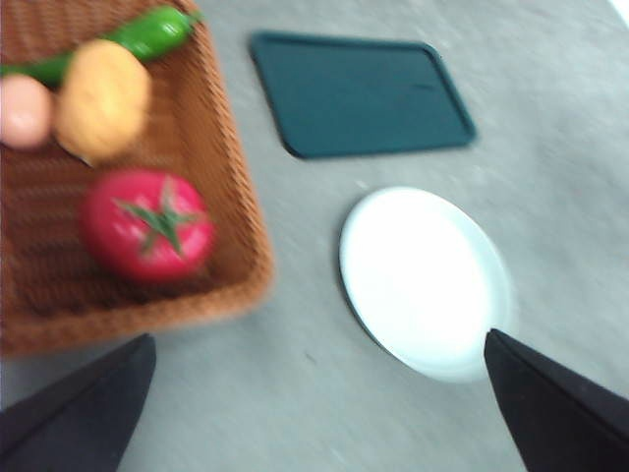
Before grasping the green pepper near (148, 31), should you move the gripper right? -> No
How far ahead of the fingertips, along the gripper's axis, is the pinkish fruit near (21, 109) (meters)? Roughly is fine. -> Around 0.22 m to go.
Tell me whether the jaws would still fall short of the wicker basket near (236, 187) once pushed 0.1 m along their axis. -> Yes
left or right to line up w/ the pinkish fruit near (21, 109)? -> Confirmed: left.
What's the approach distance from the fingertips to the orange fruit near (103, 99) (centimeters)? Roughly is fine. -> Something like 22 cm.
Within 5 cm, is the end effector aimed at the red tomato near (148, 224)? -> No
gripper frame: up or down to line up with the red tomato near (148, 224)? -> In the end effector's frame, pointing straight at the red tomato near (148, 224) requires the gripper to move down.
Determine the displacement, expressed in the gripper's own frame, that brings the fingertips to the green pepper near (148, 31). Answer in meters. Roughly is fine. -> It's 0.14 m left, 0.10 m up and 0.30 m forward in the gripper's frame.
